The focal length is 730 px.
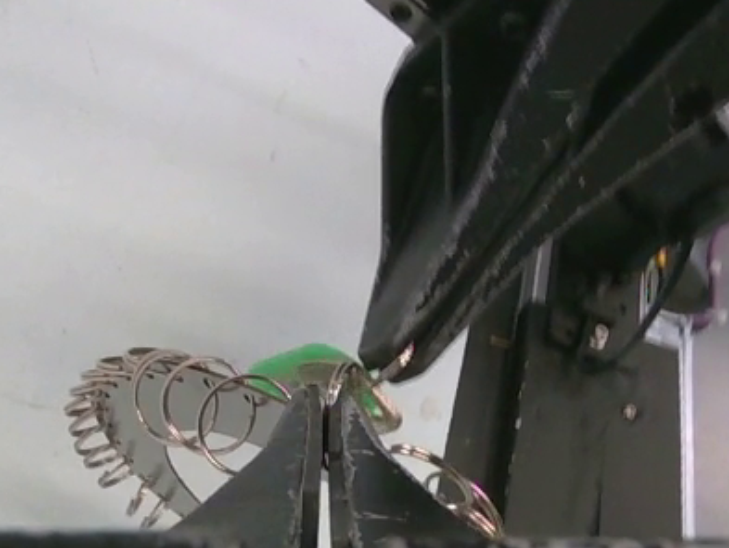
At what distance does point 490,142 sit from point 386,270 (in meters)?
0.036

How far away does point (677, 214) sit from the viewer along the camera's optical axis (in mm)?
463

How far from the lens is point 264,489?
0.299ft

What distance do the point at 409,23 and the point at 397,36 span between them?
46.2 cm

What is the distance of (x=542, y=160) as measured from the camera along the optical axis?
14.6cm

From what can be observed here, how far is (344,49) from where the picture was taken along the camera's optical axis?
1.968ft

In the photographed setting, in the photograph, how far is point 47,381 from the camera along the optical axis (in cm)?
37.2

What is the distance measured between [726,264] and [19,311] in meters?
0.528

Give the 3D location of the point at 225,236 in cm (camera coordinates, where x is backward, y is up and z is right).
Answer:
(-46.1, 2.3, -8.9)

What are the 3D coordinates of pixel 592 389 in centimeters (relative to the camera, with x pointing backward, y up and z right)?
(-48.4, -7.7, 15.1)

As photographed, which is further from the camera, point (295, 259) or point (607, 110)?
point (295, 259)

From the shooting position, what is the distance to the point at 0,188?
1.401 ft

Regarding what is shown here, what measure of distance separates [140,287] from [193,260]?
0.038m

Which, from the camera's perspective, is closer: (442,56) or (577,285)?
(442,56)

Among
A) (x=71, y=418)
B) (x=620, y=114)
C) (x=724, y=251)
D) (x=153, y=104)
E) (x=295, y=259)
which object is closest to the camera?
(x=620, y=114)

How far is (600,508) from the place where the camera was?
0.437 metres

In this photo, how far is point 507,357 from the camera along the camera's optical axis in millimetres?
496

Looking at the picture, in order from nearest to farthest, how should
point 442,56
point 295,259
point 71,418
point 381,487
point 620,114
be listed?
point 381,487 < point 620,114 < point 442,56 < point 71,418 < point 295,259

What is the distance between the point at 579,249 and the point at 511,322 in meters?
0.075

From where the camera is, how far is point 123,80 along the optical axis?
504 mm

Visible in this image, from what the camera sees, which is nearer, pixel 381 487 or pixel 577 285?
pixel 381 487

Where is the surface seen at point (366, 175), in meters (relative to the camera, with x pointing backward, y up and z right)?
(-0.530, 0.070, 0.001)

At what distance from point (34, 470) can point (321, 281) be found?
8.01 inches
